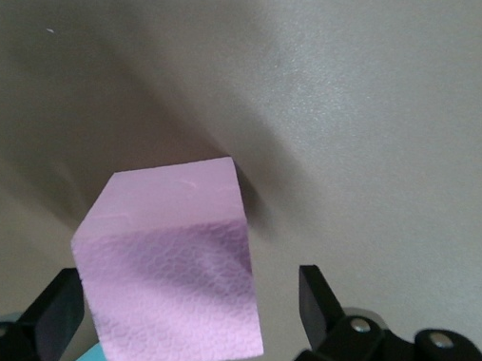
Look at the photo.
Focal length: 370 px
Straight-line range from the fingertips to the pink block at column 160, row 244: 5.1 cm.
